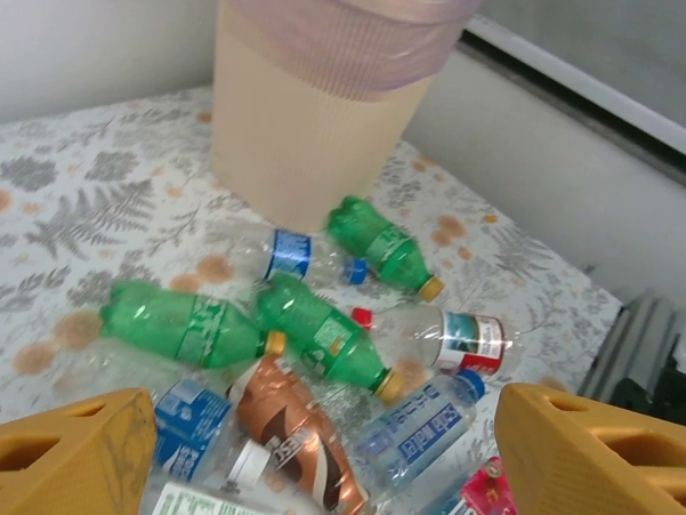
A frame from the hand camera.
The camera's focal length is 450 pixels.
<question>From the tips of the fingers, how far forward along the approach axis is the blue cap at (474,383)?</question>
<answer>The blue cap at (474,383): 27.0 centimeters.</answer>
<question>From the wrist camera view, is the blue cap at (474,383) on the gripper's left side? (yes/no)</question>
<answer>no</answer>
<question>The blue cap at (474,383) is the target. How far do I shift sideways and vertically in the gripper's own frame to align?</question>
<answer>Move the gripper 15.1 centimeters right and 24.3 centimeters down.</answer>
